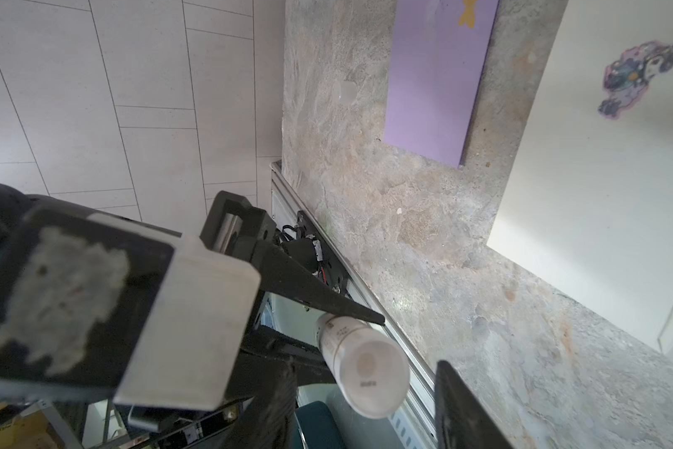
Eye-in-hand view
To line up with the gripper, the cartoon sticker should be shifted sideways, as seen in the image, to the left.
compared to the cap @ (372,375), the cartoon sticker is more to the right in this shot.
The vertical direction in the image that takes the gripper away from the cartoon sticker is down.
